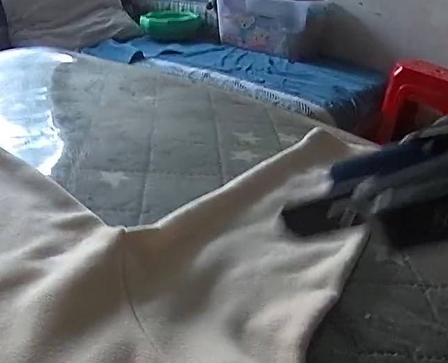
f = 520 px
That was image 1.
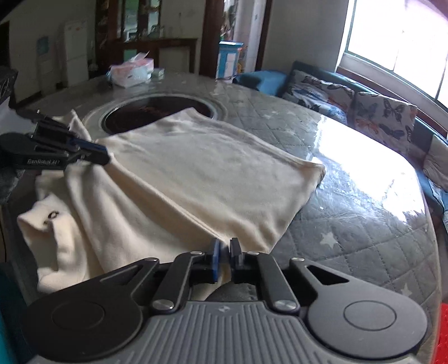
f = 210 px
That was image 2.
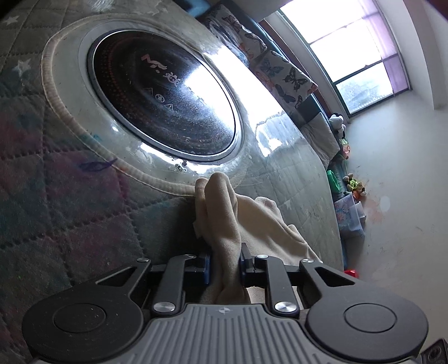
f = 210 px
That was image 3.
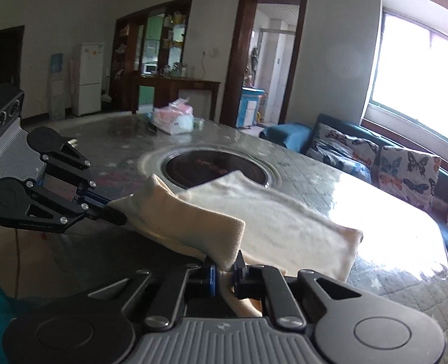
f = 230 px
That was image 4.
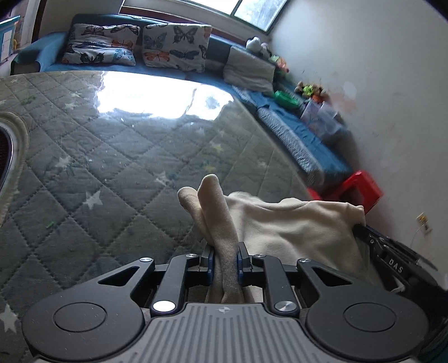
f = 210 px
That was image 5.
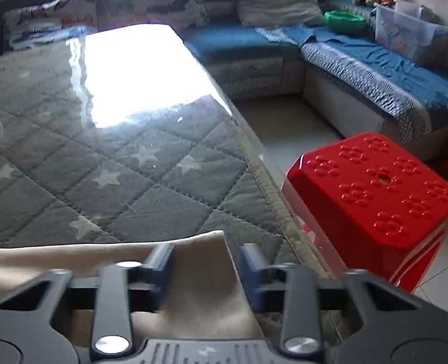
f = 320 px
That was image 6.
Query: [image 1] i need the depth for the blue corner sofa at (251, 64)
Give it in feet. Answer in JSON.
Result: {"value_ft": 6.2}
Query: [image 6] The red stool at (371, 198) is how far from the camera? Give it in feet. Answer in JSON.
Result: {"value_ft": 1.7}
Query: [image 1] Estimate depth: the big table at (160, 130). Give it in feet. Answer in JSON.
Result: {"value_ft": 1.4}
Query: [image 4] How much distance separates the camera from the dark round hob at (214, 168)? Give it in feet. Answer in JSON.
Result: {"value_ft": 1.7}
